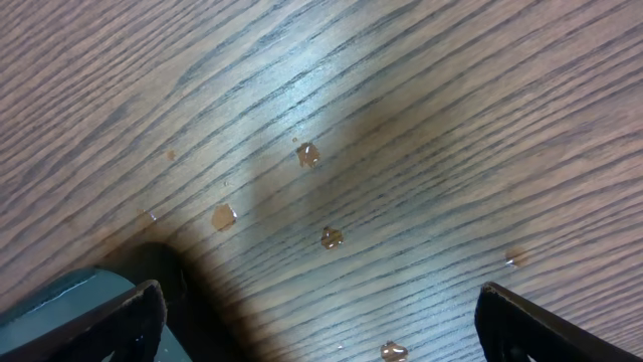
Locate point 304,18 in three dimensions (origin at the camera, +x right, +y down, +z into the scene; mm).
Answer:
(-6, -74, 150)

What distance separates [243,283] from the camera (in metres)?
0.183

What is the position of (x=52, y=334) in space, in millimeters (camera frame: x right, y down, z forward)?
(-52, 30, 63)

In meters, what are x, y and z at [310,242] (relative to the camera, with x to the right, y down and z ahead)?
(-0.004, 0.034, 0.174)

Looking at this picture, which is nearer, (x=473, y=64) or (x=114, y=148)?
(x=473, y=64)

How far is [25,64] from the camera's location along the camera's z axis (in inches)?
6.46

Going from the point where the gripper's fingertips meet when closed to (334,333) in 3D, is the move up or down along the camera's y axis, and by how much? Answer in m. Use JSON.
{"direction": "down", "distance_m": 0.053}

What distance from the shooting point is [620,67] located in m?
0.145

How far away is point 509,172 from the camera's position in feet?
0.519

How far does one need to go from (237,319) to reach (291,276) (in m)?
0.044

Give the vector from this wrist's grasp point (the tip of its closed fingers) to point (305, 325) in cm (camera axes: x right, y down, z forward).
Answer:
(-0.7, 4.9, 9.1)

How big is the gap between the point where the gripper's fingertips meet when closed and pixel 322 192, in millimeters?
78

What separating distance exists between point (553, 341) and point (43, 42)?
0.231 m

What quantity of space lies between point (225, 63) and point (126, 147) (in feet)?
0.228

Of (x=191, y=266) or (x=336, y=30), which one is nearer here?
(x=336, y=30)

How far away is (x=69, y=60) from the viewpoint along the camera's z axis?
16.2 centimetres

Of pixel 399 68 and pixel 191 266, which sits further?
pixel 191 266

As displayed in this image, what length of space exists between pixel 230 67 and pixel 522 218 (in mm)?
163

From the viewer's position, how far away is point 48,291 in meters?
0.191

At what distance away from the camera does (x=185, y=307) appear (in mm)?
162

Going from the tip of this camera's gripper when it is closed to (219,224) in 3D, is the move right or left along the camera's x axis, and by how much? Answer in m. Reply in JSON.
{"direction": "left", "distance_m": 0.053}

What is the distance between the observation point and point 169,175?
0.172 metres

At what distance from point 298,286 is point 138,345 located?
105mm

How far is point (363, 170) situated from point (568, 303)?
0.131 meters

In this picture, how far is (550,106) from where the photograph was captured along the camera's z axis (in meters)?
0.150
